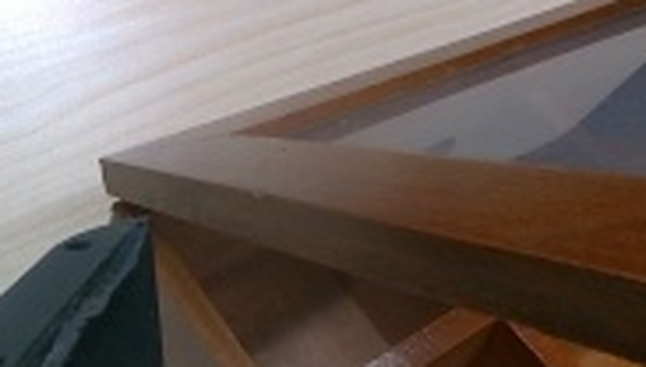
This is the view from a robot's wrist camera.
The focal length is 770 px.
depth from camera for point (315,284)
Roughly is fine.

229 mm

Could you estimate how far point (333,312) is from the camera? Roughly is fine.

225 mm

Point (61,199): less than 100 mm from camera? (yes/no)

No

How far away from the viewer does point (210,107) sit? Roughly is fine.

276 mm

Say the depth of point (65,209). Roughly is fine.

234 mm

